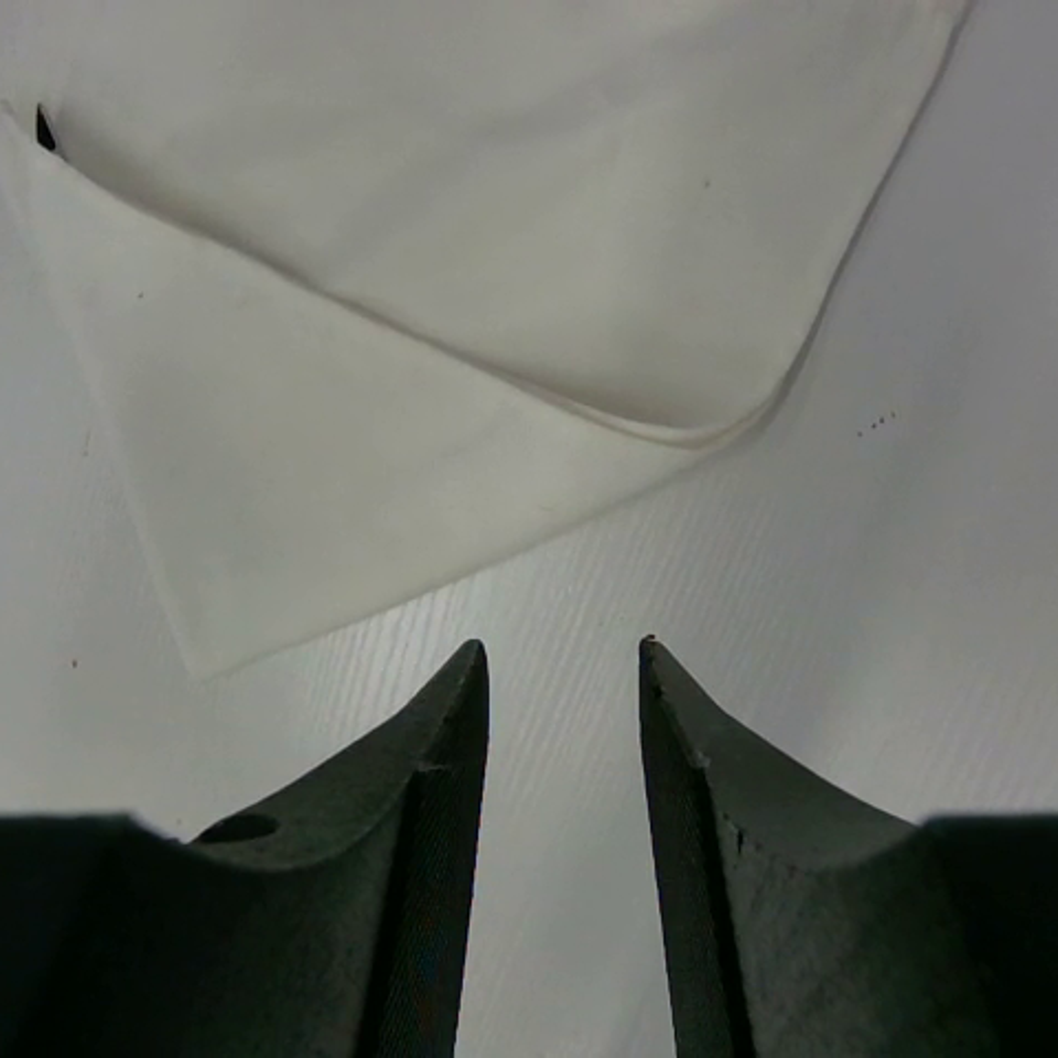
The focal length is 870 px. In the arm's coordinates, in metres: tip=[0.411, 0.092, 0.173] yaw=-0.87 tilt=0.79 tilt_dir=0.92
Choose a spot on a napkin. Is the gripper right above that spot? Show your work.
Napkin: pixel (488, 265)
Going straight down, the gripper lands at: (666, 546)
Offset right in the picture ≈ -0.063 m
Offset up in the picture ≈ 0.100 m
Picture right, in the arm's axes = (cos(yaw), sin(yaw)) = (cos(-0.87), sin(-0.87)) = (0.645, -0.764)
Picture up, in the arm's axes = (-sin(yaw), cos(yaw)) = (0.764, 0.645)
Move = offset right * picture right + offset up * picture up = -0.063 * (0.645, -0.764) + 0.100 * (0.764, 0.645) = (0.036, 0.113) m
Goal = tip + move = (0.411, 0.092) + (0.036, 0.113) = (0.447, 0.205) m
Distance to move = sqrt(0.036^2 + 0.113^2) = 0.119 m
Lined up (within 0.02 m)? 0.119 >= 0.02, so no
